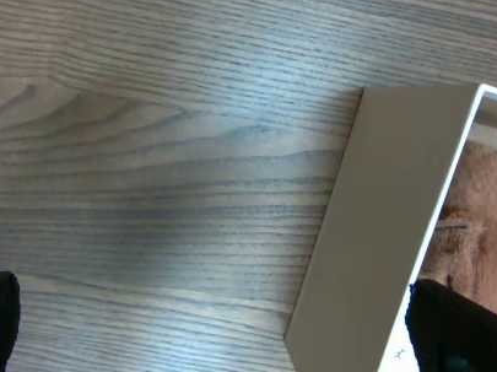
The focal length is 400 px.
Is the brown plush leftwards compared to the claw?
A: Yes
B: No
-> B
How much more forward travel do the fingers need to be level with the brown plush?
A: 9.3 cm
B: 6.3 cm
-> B
